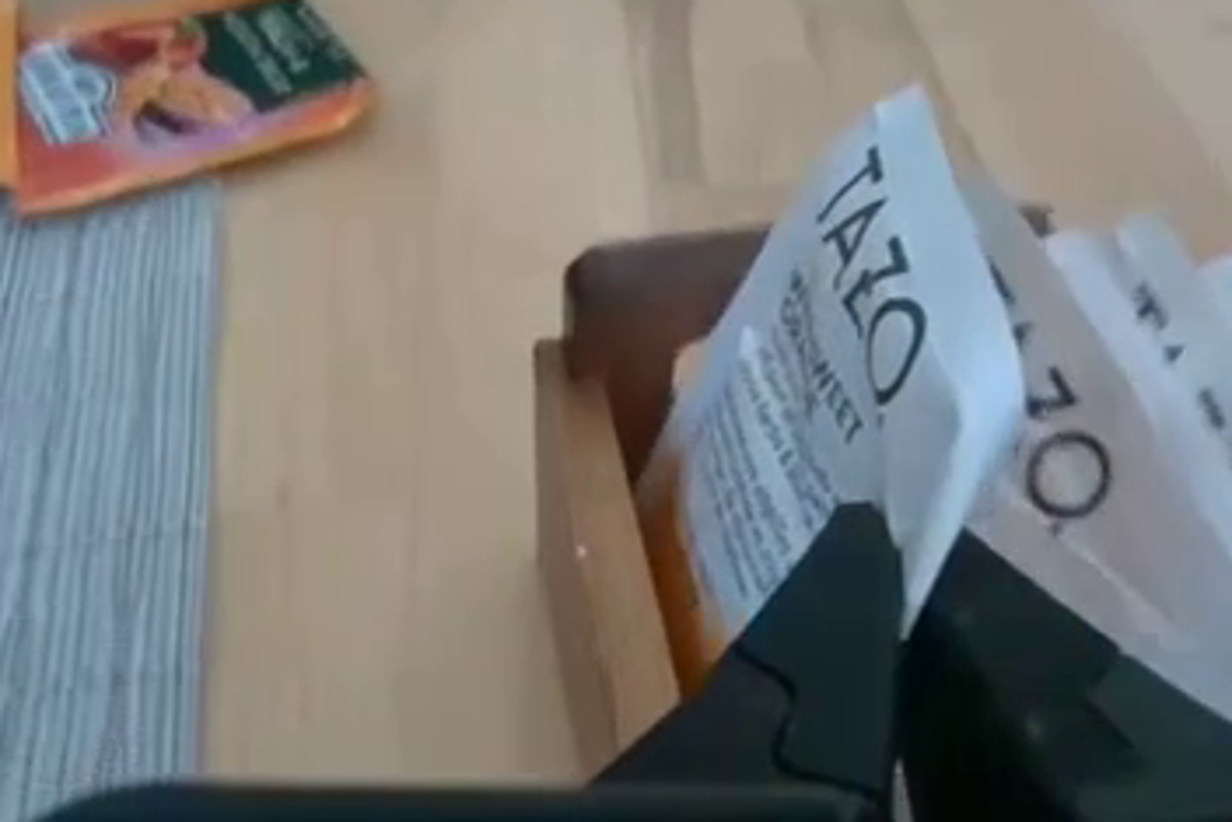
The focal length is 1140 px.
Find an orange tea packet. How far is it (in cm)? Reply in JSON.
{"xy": [187, 82], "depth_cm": 25.1}
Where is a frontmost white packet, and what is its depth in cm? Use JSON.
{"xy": [848, 400], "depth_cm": 11.2}
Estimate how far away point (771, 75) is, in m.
0.286
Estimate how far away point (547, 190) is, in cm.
24.7
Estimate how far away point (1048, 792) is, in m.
0.061
